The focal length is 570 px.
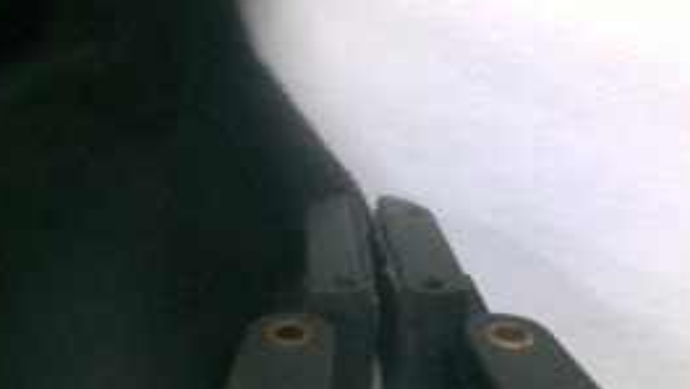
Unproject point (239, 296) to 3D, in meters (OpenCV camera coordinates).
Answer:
(-0.023, 0.022, 0.124)

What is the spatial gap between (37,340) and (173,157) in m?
0.056

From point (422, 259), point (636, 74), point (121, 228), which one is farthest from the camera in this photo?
point (636, 74)

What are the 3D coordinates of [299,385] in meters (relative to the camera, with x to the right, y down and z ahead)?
(-0.005, 0.021, 0.062)

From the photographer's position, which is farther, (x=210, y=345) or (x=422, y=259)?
(x=210, y=345)

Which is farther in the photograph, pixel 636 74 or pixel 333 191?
pixel 636 74

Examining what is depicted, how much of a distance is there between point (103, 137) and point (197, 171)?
0.104 feet

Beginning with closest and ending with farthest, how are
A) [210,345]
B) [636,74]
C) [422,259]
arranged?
[422,259]
[210,345]
[636,74]

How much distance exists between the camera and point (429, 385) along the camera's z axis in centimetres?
7.7

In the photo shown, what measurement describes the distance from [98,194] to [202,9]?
0.064 metres

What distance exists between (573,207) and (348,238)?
80 mm

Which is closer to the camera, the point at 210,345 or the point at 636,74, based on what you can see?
the point at 210,345

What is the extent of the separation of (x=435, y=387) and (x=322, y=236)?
1.13 inches

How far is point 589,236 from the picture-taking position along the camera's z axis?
0.142 m

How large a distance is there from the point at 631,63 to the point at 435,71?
0.054m

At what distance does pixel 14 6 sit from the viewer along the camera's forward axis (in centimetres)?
17.3

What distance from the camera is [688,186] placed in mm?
148

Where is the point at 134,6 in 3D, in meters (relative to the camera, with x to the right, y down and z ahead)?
(-0.064, -0.057, 0.170)

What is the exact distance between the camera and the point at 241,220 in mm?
136

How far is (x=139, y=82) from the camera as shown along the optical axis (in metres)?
0.162

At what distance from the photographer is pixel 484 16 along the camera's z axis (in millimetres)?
169

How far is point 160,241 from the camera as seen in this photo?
0.441 ft

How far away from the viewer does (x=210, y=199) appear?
14.0 centimetres
